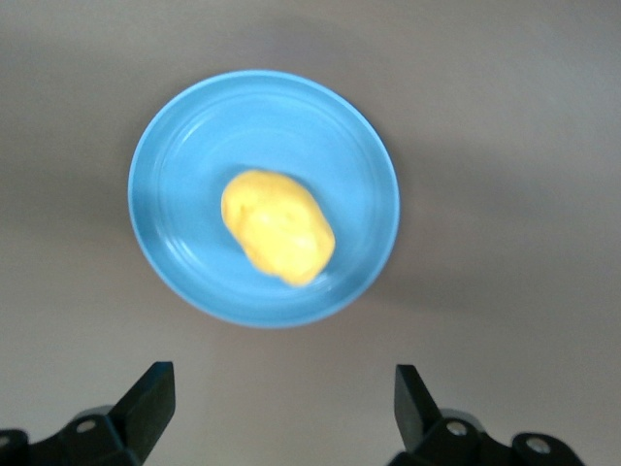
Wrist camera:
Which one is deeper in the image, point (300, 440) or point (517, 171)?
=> Point (300, 440).
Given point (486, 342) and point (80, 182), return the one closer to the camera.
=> Point (80, 182).
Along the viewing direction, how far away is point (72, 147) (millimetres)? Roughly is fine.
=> 281 millimeters.
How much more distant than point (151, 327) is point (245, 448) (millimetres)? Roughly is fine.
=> 58 millimeters.
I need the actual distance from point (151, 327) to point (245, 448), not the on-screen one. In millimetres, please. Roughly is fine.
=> 172 millimeters.
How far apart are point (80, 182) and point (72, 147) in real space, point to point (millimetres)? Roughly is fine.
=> 27 millimeters.
